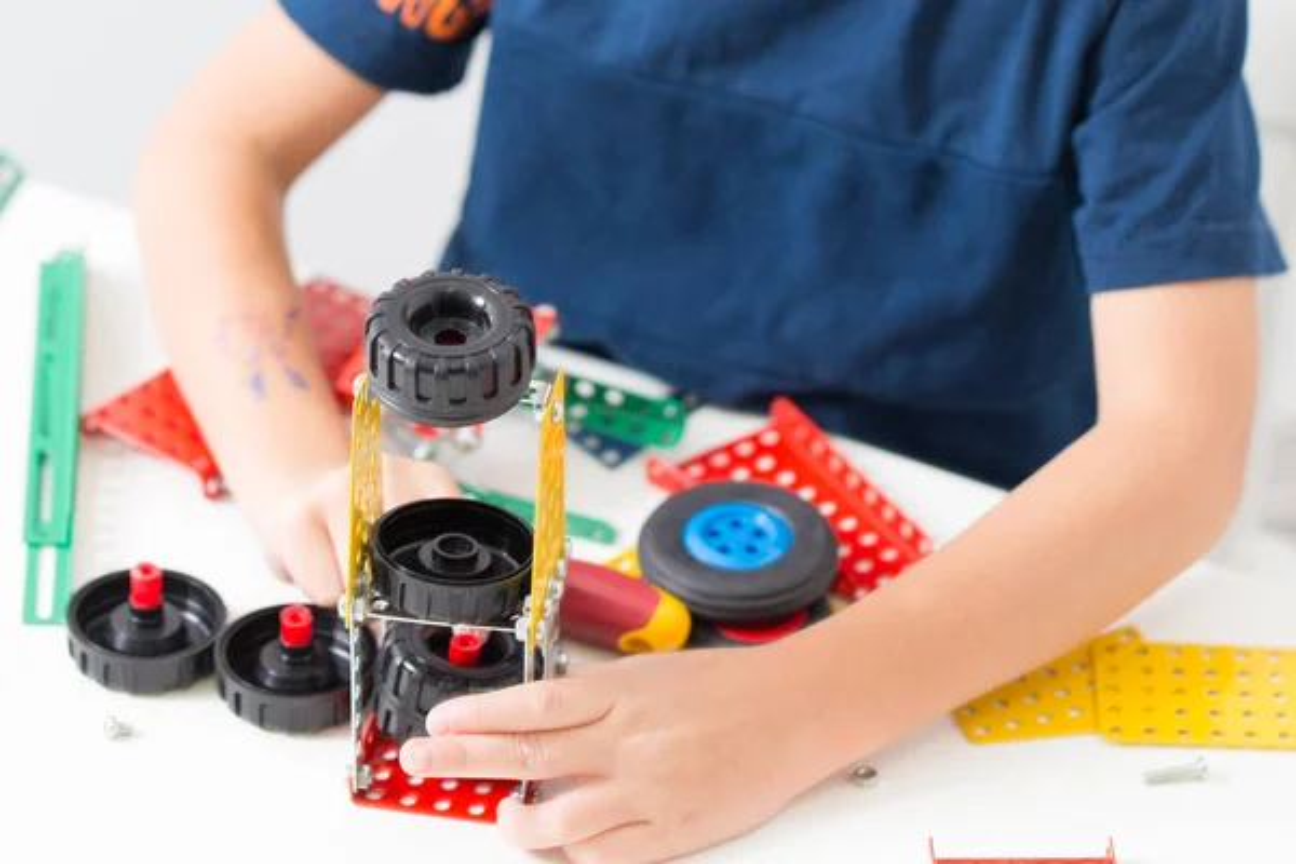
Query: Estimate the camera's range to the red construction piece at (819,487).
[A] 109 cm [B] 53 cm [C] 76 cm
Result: [A]
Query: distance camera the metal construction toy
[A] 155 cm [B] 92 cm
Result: [B]
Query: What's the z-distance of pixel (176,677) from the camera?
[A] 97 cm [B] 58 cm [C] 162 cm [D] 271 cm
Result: [A]
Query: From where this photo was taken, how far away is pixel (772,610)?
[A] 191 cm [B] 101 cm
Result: [B]
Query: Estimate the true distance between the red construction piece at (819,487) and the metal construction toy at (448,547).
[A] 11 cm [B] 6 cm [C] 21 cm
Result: [C]
